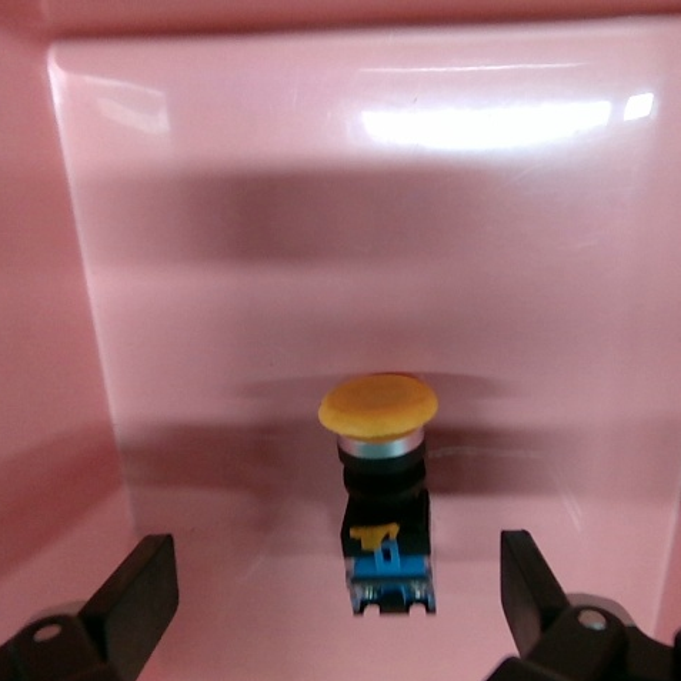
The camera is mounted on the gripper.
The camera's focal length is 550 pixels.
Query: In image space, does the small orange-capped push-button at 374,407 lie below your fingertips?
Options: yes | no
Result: no
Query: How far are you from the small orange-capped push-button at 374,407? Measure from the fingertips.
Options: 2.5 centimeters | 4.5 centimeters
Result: 4.5 centimeters
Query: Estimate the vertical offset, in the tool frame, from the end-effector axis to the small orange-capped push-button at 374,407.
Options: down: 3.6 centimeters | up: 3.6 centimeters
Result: up: 3.6 centimeters
